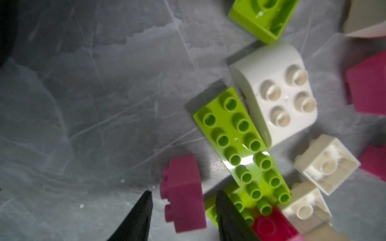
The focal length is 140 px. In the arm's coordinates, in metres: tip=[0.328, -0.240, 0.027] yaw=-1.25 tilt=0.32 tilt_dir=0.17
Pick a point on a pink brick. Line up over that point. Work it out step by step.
Pink brick: pixel (183, 194)
Where the gripper would land: (184, 199)
Gap right in the image ≈ -0.001 m
Gap up in the image ≈ 0.013 m
Image right, in the arm's axes = (cos(yaw), sin(yaw)) = (cos(-1.25), sin(-1.25)) = (0.315, -0.949)
Image up, in the arm's axes = (-sin(yaw), cos(yaw)) = (0.949, 0.315)
Move = gap right * image right + gap up * image up = -0.001 * (0.315, -0.949) + 0.013 * (0.949, 0.315) = (0.012, 0.005) m
Goal = tip + move = (0.328, -0.240) + (0.012, 0.005) = (0.340, -0.235) m
Length of the move = sqrt(0.012^2 + 0.005^2) = 0.013 m
Lined up before the move (within 0.02 m)? 0.013 < 0.02, so yes
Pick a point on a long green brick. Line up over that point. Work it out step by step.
Long green brick: pixel (240, 137)
Where the gripper would land: (184, 199)
Gap right in the image ≈ 0.039 m
Gap up in the image ≈ 0.040 m
Image right, in the arm's axes = (cos(yaw), sin(yaw)) = (cos(-1.25), sin(-1.25)) = (0.315, -0.949)
Image up, in the arm's axes = (-sin(yaw), cos(yaw)) = (0.949, 0.315)
Move = gap right * image right + gap up * image up = 0.039 * (0.315, -0.949) + 0.040 * (0.949, 0.315) = (0.050, -0.024) m
Goal = tip + move = (0.328, -0.240) + (0.050, -0.024) = (0.378, -0.264) m
Length of the move = sqrt(0.050^2 + (-0.024)^2) = 0.055 m
Lined up before the move (within 0.02 m)? 0.055 >= 0.02, so no
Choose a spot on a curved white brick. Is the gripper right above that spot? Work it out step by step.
Curved white brick: pixel (273, 92)
Where the gripper would land: (184, 199)
Gap right in the image ≈ 0.053 m
Gap up in the image ≈ 0.069 m
Image right, in the arm's axes = (cos(yaw), sin(yaw)) = (cos(-1.25), sin(-1.25)) = (0.315, -0.949)
Image up, in the arm's axes = (-sin(yaw), cos(yaw)) = (0.949, 0.315)
Move = gap right * image right + gap up * image up = 0.053 * (0.315, -0.949) + 0.069 * (0.949, 0.315) = (0.082, -0.029) m
Goal = tip + move = (0.328, -0.240) + (0.082, -0.029) = (0.410, -0.269) m
Length of the move = sqrt(0.082^2 + (-0.029)^2) = 0.087 m
Lined up (within 0.02 m)? 0.087 >= 0.02, so no
